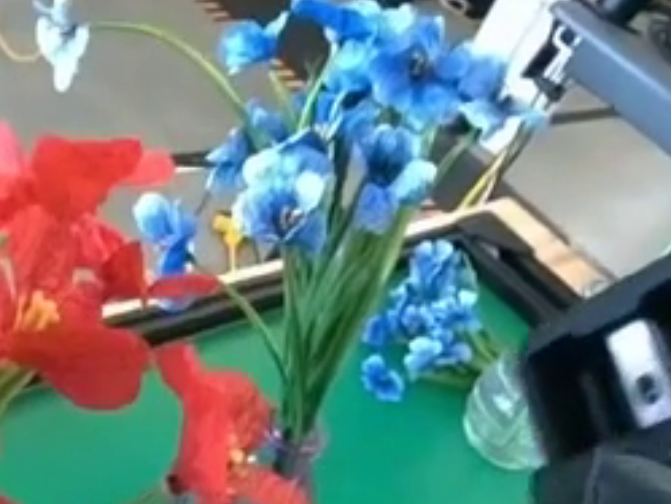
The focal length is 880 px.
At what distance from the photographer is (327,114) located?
286mm

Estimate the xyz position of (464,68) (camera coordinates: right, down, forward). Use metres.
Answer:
(0.039, -0.057, 0.291)

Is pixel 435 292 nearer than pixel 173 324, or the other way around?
pixel 173 324

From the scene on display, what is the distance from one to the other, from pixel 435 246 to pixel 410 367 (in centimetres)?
12.1

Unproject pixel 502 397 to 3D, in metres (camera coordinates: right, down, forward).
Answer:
(0.108, 0.097, 0.595)

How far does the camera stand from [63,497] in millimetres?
424

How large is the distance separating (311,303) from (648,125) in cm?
81.5

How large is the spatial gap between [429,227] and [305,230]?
1.774ft

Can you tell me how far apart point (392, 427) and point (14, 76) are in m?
2.081

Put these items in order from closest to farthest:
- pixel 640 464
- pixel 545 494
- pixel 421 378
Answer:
pixel 640 464 < pixel 545 494 < pixel 421 378

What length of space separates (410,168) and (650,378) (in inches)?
4.42

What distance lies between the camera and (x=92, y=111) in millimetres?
2392

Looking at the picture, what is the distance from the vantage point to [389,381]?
2.000ft

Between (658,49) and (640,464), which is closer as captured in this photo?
(640,464)

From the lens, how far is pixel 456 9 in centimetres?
445.9

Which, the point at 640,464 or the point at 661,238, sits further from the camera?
the point at 661,238

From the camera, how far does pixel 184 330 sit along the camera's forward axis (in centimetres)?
55.9

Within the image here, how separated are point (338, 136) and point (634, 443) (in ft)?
0.448

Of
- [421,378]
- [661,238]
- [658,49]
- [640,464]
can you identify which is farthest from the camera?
[661,238]

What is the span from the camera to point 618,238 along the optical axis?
3152mm

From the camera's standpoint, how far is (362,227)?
29.3 centimetres

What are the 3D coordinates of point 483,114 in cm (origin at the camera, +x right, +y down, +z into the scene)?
(4.5, -4.2, 29.1)

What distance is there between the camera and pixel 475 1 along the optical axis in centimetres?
459.3
